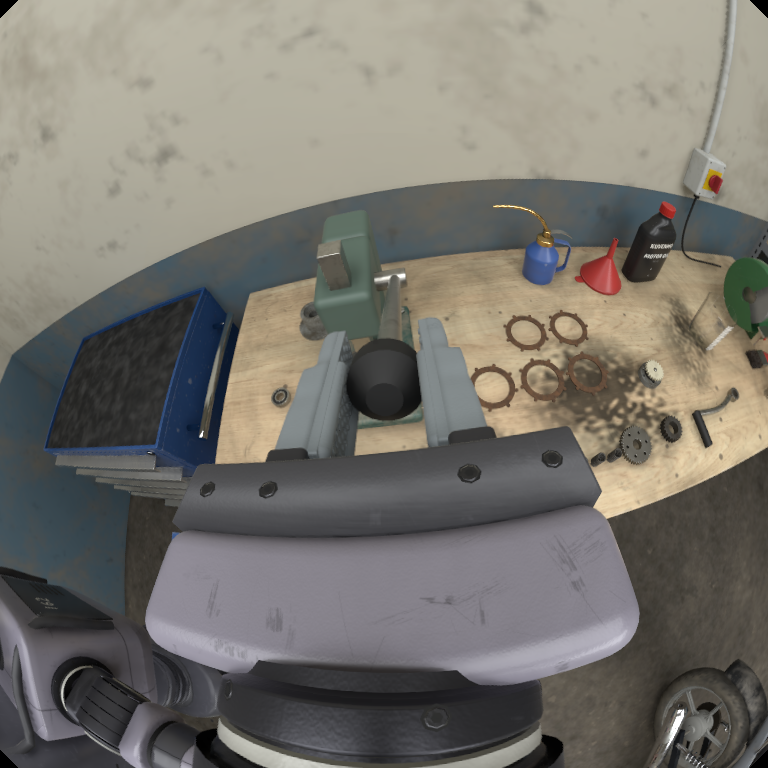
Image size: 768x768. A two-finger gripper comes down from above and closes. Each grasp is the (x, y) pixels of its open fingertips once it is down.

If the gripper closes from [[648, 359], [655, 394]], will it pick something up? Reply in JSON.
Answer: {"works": true}

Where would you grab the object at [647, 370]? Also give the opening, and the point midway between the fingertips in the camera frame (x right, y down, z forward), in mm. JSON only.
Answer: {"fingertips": [[637, 362], [660, 389]], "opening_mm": 76, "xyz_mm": [534, -16, 489]}

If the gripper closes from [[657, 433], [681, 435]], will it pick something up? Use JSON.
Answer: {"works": true}

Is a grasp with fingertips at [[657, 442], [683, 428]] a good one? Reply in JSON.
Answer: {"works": true}

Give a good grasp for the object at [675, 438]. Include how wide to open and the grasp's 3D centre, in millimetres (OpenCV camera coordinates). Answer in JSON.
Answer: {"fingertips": [[660, 414], [677, 447]], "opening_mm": 75, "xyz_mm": [544, 89, 433]}

